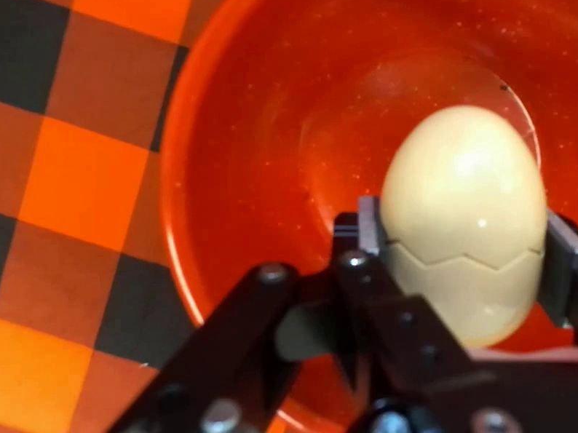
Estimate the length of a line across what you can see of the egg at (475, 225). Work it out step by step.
Real span ≈ 4.2 cm
Endpoints: (388, 240), (546, 214)
Span in pixels = sqrt((546 - 388)^2 + (240 - 214)^2) = 160 px
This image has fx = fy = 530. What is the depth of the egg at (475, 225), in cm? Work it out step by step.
Depth = focal length * real span / span in pixels = 530 * 4.2 / 160 = 13.9 cm
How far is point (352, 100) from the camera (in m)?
0.190
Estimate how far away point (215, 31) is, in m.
0.138
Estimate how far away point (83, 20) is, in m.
0.190
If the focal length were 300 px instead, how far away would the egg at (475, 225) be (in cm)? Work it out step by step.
Depth = focal length * real span / span in pixels = 300 * 4.2 / 160 = 7.9 cm
